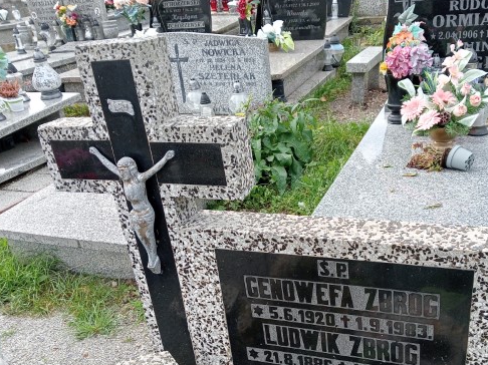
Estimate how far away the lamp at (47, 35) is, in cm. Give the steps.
Endpoints: (40, 23), (55, 48)
Real span ~ 33.2 cm
Span in the image = sqrt((55 - 40)**2 + (48 - 23)**2) = 29 px
Focal length ~ 520 px
Depth = focal length * real span / span in the image = 520 * 33.2 / 29 = 595.3 cm
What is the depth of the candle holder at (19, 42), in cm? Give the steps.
Endpoints: (15, 26), (23, 54)
Real span ~ 31.2 cm
Span in the image = sqrt((23 - 15)**2 + (54 - 26)**2) = 29 px
Depth = focal length * real span / span in the image = 520 * 31.2 / 29 = 559.4 cm
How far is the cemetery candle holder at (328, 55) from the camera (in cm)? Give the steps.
Endpoints: (327, 39), (327, 71)
Real span ~ 36.0 cm
Span in the image = 71 - 39 = 32 px
Depth = focal length * real span / span in the image = 520 * 36.0 / 32 = 585.0 cm
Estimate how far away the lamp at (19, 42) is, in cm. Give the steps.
Endpoints: (14, 27), (22, 54)
Real span ~ 30.2 cm
Span in the image = sqrt((22 - 14)**2 + (54 - 27)**2) = 28 px
Depth = focal length * real span / span in the image = 520 * 30.2 / 28 = 560.9 cm
